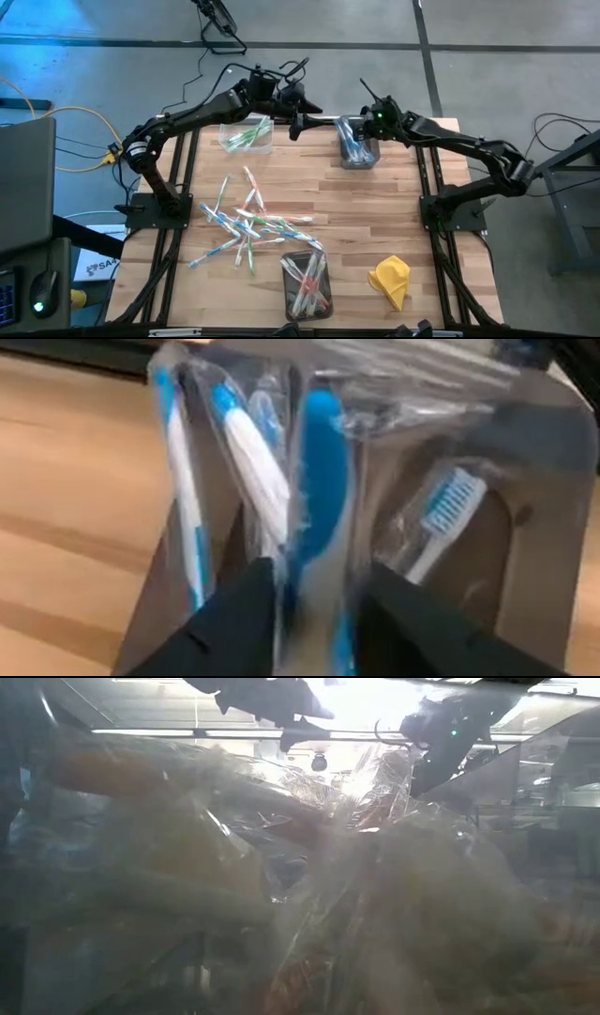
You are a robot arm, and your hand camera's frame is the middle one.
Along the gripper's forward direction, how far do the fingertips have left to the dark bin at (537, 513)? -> Approximately 11.5 cm
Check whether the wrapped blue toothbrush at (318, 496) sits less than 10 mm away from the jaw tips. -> No
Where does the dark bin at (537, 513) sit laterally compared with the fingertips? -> 10.0 cm right
